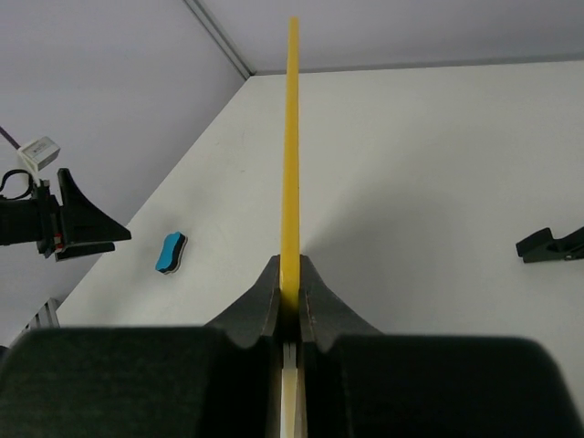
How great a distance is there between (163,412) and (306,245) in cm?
43.4

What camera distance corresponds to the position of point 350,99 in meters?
0.59

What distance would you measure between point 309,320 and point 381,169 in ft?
1.33

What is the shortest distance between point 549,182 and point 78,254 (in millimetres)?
601

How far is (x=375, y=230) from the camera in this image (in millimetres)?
415

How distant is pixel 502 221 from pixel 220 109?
0.75m

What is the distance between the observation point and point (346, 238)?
17.02 inches

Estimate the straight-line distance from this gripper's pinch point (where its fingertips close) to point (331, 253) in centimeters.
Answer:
28.8

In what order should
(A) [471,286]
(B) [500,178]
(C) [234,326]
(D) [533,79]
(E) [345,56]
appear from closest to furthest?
(C) [234,326] → (A) [471,286] → (B) [500,178] → (D) [533,79] → (E) [345,56]

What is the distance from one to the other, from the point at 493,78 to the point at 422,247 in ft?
0.82

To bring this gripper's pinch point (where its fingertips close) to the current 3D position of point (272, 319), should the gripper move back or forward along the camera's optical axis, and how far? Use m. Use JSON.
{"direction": "back", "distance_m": 0.066}

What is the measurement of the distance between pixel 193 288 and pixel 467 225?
1.269 feet

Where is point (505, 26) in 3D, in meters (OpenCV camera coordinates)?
(0.263, -0.244, 0.436)

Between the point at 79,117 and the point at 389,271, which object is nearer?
the point at 389,271

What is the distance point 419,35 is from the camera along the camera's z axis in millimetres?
520

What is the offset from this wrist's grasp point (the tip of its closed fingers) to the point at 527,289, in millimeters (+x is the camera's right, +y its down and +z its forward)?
(198, 38, 146)

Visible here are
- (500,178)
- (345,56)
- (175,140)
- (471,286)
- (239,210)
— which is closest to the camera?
(471,286)

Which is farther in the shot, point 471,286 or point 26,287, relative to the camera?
point 26,287

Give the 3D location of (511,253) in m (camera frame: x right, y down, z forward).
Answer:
(0.197, 0.026, 0.318)

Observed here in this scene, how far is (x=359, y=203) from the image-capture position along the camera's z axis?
452 mm

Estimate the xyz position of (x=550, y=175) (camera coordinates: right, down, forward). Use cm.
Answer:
(24.7, -4.6, 33.8)

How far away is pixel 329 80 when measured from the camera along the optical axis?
0.66 metres

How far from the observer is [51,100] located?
69.5 cm

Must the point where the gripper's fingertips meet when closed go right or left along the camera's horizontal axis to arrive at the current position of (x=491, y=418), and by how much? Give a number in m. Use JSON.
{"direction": "right", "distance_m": 0.018}

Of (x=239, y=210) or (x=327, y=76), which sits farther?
(x=327, y=76)

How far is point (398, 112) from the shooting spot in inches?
19.94

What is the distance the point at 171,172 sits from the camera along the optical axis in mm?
824
